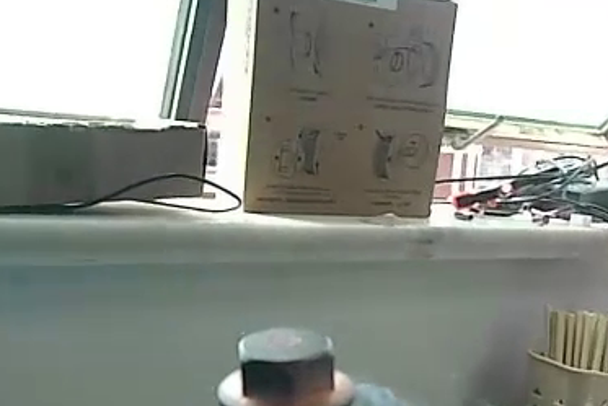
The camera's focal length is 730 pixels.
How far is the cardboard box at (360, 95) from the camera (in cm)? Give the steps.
True span ≈ 19.7 cm
Edge pixels: (225, 86), (443, 101)
Span in pixels = √((443 − 225)² + (101 − 86)²) = 219 px
Depth = focal length × true span ÷ span in pixels = 730 × 19.7 ÷ 219 = 65.7 cm
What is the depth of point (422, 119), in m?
0.659
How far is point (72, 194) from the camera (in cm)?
48.7
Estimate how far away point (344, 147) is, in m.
0.627
